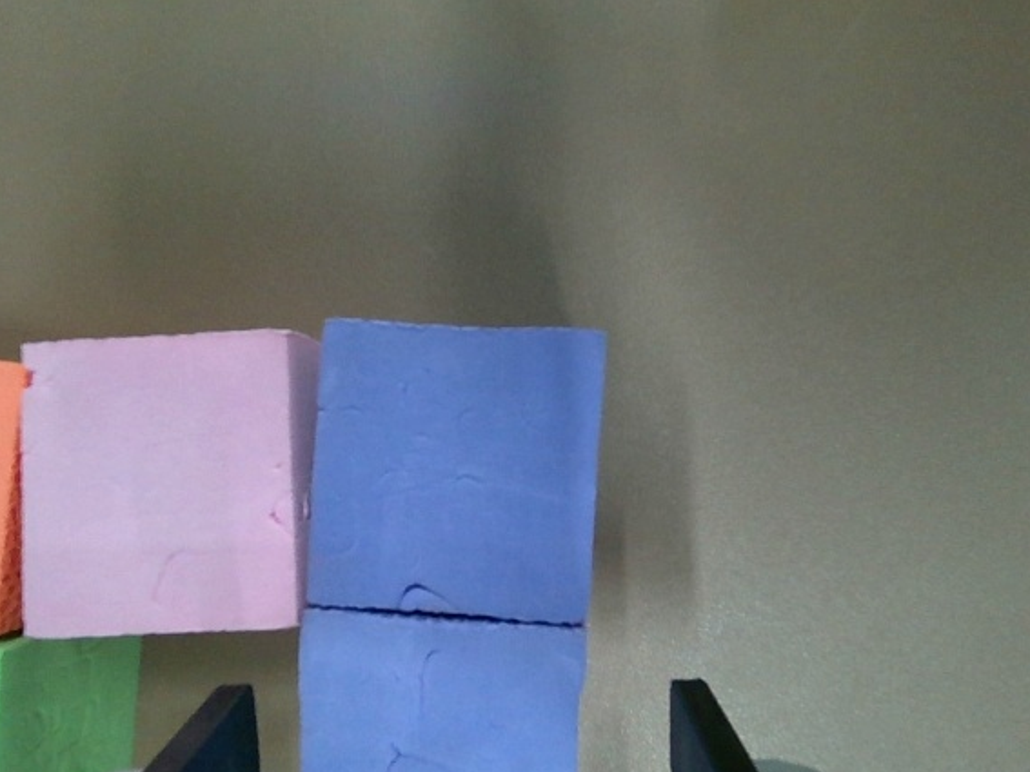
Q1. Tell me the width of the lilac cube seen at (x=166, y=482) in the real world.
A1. Something like 6 cm.

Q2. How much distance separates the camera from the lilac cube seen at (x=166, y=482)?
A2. The depth is 15 cm.

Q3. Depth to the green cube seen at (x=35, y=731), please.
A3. Close to 16 cm.

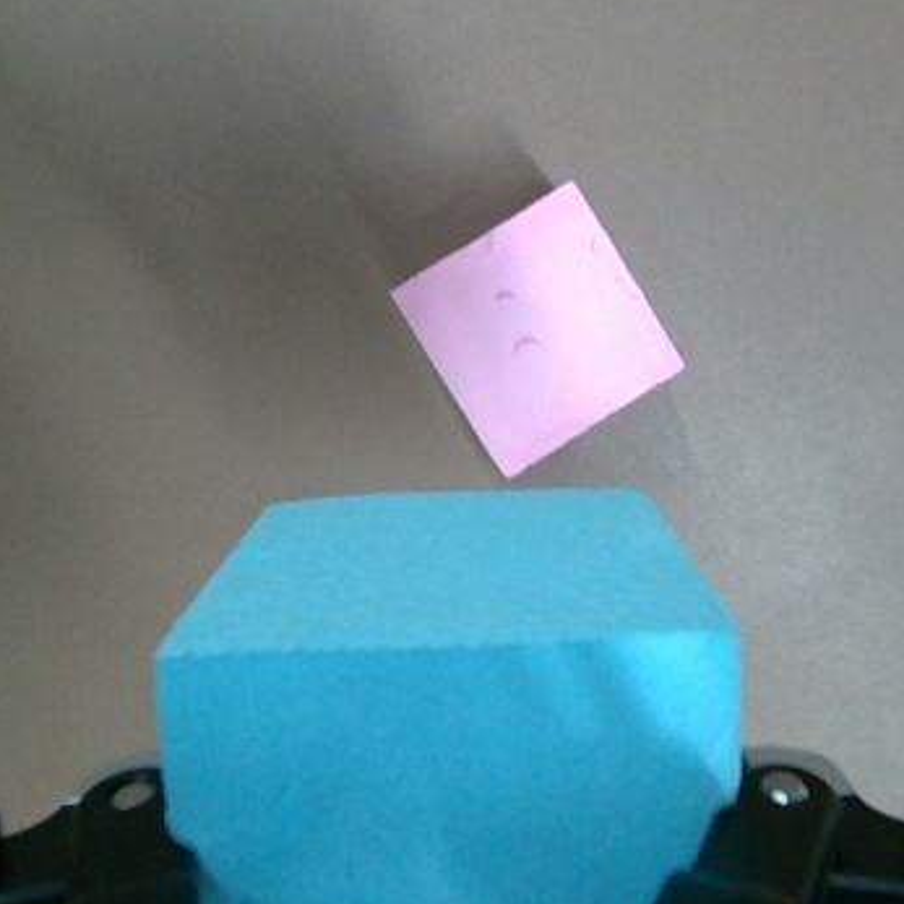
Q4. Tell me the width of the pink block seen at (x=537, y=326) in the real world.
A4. Something like 6 cm.

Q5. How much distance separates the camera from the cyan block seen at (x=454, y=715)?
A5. The depth is 10 cm.

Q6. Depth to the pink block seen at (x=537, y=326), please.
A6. Close to 28 cm.

